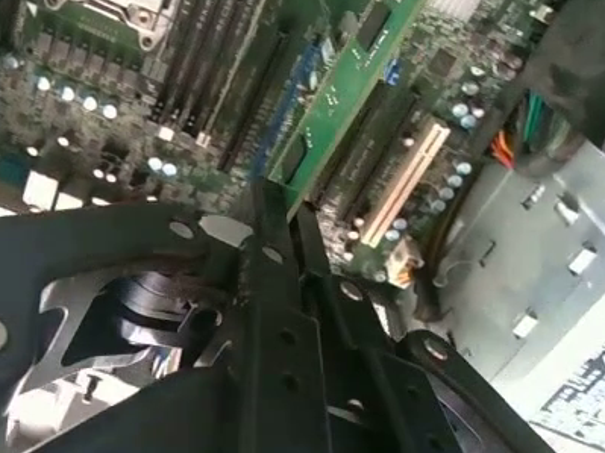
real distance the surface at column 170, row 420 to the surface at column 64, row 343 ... 29 mm
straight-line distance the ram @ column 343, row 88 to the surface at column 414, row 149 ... 202 mm
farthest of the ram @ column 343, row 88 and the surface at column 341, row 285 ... the ram @ column 343, row 88
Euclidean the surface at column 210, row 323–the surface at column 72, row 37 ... 273 mm
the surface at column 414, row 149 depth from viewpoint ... 359 mm
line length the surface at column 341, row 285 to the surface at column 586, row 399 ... 184 mm
